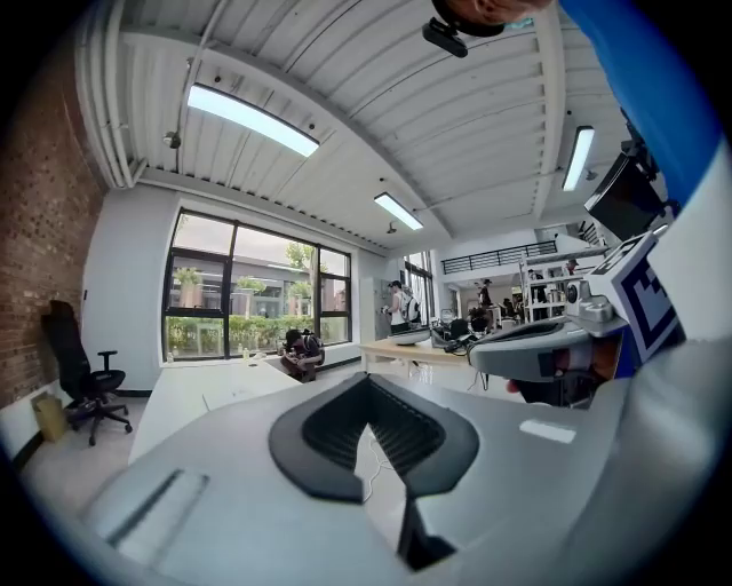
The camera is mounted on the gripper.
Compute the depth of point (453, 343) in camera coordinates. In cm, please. roughly 123.3 centimetres
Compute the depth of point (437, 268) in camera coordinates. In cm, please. roughly 521.3 centimetres
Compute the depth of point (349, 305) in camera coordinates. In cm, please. roughly 411.3 centimetres
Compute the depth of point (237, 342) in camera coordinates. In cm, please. roughly 228.1 centimetres
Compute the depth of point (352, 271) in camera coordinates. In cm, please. roughly 417.0 centimetres
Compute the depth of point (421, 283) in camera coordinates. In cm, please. roughly 533.8 centimetres
